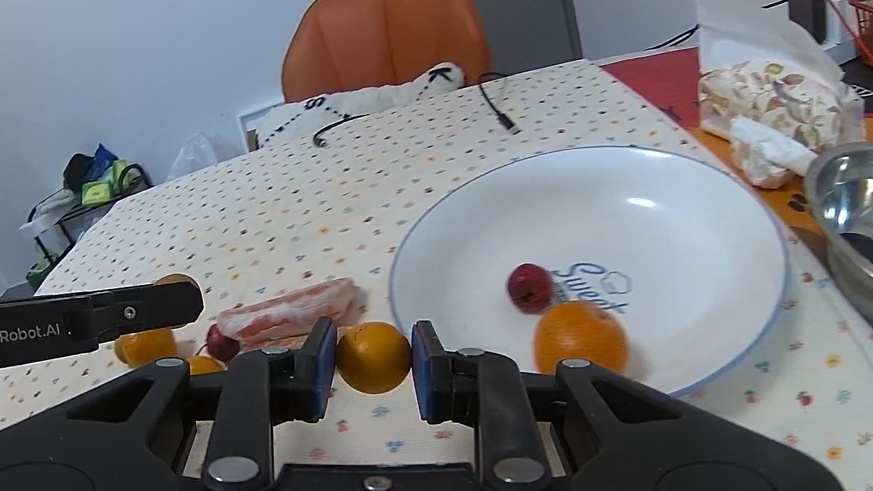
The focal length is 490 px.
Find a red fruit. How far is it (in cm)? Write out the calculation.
Pixel: (531, 287)
Edges: (522, 311), (537, 265)
Apparent size = √((537 - 522)² + (311 - 265)²) = 48 px
Actual size ≈ 2.5 cm
Depth = focal length · actual size / apparent size = 490 · 2.5 / 48 = 25.5 cm
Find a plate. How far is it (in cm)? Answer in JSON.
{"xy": [655, 237], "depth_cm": 25.4}
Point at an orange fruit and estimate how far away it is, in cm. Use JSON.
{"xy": [575, 328], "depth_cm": 18.1}
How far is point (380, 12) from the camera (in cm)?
100.1
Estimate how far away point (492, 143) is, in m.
0.451
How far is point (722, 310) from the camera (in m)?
0.186
